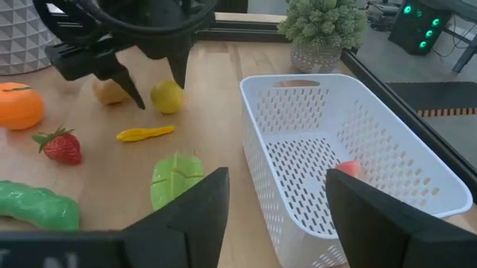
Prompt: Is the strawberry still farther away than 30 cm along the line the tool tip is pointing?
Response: No.

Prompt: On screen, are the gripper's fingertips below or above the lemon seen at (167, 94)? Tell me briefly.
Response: In the image, the gripper's fingertips are below the lemon seen at (167, 94).

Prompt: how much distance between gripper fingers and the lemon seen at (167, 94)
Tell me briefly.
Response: approx 27.6 cm

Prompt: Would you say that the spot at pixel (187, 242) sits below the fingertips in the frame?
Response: Yes.

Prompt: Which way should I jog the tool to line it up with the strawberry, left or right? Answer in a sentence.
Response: It's left for the strawberry.

